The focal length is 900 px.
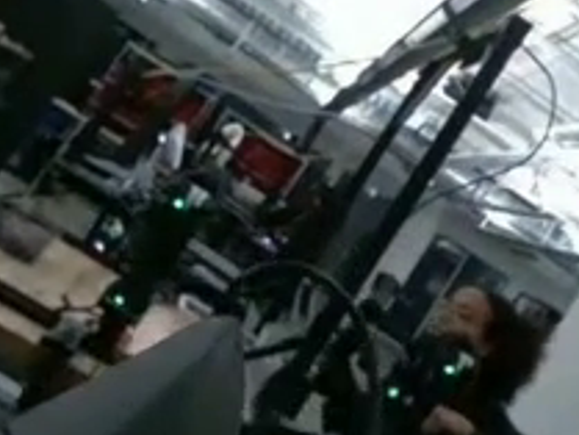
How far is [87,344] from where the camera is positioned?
181.5 cm

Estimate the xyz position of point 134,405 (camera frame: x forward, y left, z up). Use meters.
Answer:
(0.083, 0.013, -0.017)

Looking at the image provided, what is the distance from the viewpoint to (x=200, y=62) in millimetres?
5423

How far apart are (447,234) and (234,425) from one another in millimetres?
5162

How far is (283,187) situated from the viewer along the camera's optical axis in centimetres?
505.5

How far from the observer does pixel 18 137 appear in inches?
215.52

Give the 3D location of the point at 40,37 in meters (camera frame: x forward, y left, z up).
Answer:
(5.481, 1.398, 1.040)

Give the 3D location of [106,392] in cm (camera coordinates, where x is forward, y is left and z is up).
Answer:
(8.7, 1.6, -1.6)

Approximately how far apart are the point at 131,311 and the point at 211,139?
3220 mm

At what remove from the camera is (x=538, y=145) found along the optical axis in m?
5.104

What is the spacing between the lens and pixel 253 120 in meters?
5.204

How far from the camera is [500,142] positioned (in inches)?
208.43

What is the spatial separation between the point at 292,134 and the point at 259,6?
780 millimetres

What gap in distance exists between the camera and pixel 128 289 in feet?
6.318

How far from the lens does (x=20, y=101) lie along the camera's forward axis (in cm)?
548.0
